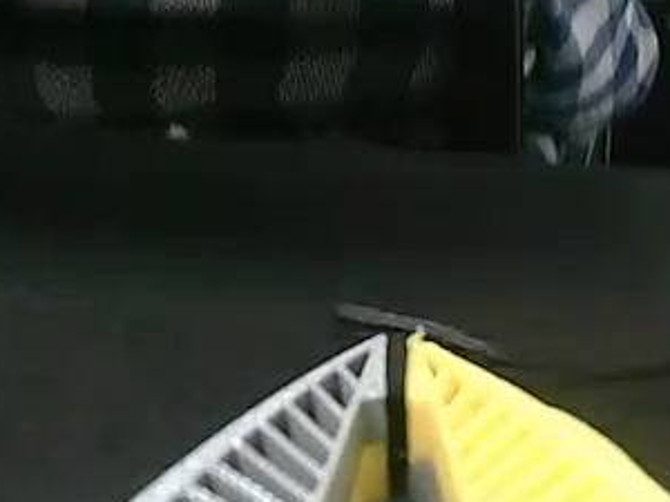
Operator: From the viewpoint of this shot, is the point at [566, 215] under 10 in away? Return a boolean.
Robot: False
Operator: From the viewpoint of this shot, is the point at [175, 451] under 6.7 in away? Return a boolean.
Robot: False
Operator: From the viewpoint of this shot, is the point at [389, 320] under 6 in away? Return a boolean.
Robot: False
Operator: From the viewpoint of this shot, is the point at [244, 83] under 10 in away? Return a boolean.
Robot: False
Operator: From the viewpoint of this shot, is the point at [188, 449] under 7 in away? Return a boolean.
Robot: False
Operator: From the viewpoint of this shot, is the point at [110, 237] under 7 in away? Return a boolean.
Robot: False
